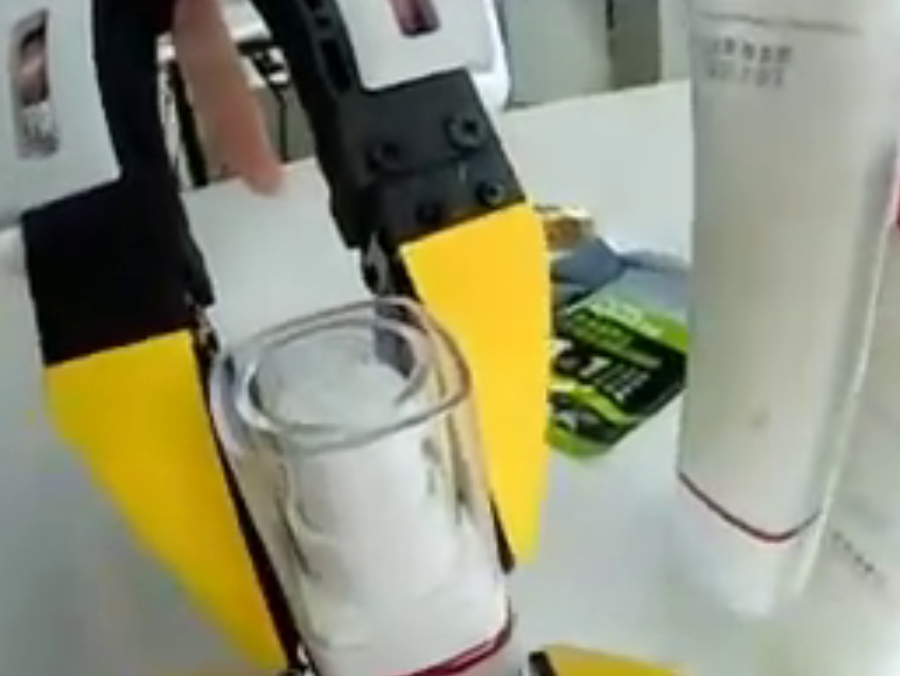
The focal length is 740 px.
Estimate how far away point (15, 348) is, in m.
0.391
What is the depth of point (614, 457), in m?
0.250
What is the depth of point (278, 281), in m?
0.425
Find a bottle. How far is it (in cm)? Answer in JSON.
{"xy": [344, 411], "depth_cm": 8.0}
